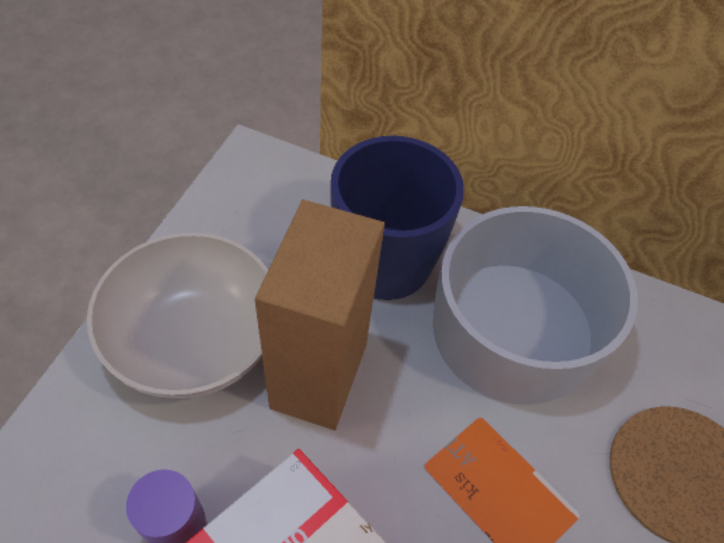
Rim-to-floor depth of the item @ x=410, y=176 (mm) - 83 millimetres
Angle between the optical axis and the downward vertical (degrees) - 35°
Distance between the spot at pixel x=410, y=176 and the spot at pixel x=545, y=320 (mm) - 142 millimetres
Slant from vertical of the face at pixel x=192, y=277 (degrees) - 50°
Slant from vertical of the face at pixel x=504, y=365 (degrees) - 0°
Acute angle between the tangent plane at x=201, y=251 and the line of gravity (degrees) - 25°
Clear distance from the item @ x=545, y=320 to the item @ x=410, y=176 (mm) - 3 millimetres
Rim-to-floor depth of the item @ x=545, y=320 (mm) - 58 millimetres
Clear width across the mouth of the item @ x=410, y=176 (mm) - 77 millimetres
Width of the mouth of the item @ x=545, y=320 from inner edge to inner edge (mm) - 115 millimetres
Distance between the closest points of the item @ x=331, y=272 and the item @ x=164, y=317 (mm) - 8 millimetres
